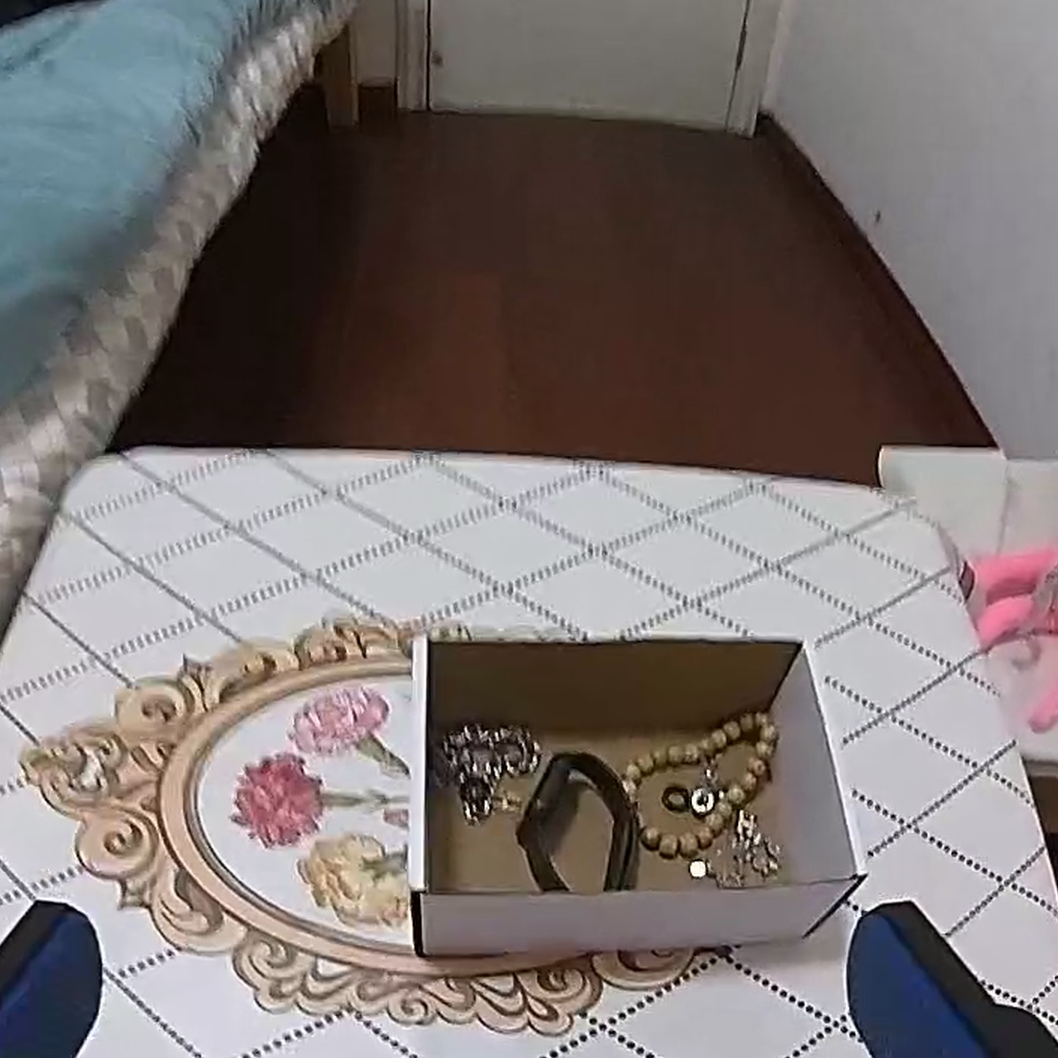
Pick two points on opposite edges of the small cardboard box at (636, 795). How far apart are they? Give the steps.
Actual size ~ 13.6 cm
Endpoints: (635, 641), (638, 949)
Apparent size = sqrt((638 - 635)**2 + (949 - 641)**2) = 308 px
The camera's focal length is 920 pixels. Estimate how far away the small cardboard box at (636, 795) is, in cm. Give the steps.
Distance = focal length * actual size / apparent size = 920 * 13.6 / 308 = 40.6 cm
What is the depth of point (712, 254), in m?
1.653
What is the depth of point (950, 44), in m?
1.145
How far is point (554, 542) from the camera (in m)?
0.533
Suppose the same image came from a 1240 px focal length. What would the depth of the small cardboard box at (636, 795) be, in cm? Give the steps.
Distance = focal length * actual size / apparent size = 1240 * 13.6 / 308 = 54.8 cm
